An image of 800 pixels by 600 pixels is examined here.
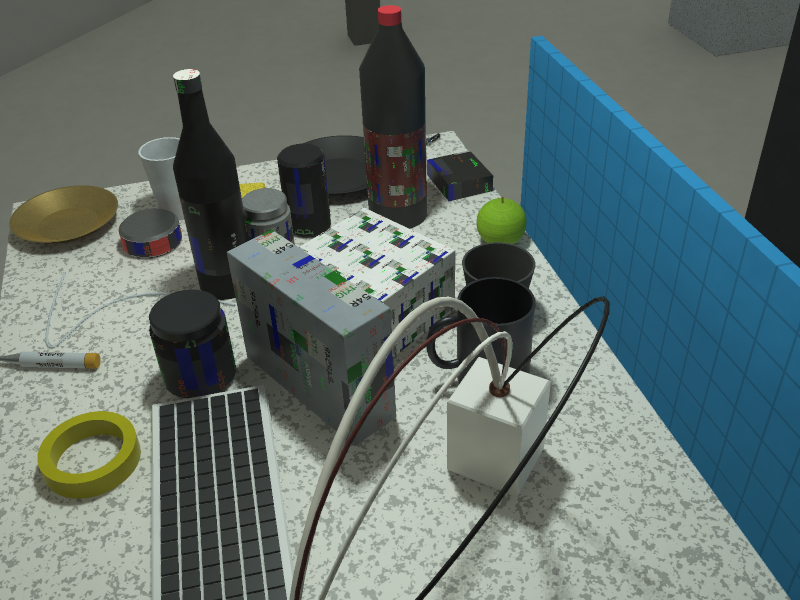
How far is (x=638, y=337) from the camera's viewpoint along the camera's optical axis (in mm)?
1278

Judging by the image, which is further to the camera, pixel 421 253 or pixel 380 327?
pixel 421 253

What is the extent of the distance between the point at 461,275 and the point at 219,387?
0.366 metres

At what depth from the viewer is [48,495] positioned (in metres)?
0.896

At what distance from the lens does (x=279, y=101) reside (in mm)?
3441

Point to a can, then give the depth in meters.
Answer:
(305, 188), 1.199 meters

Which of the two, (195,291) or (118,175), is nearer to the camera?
(195,291)

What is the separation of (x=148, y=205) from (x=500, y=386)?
73.9 centimetres

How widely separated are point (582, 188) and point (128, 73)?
9.435ft

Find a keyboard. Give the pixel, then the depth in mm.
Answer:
(218, 500), 865 mm

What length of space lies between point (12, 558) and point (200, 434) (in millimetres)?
216

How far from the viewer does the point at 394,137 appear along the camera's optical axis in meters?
1.166

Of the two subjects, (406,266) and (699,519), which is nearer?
(699,519)

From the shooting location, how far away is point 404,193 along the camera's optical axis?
4.012 ft

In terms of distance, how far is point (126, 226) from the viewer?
1.230 metres

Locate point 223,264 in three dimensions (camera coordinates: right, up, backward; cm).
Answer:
(-22.8, 4.6, -111.0)

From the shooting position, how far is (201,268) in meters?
1.122

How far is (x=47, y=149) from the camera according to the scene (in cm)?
319.0

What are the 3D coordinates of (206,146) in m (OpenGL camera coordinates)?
(-0.230, 0.183, -1.023)
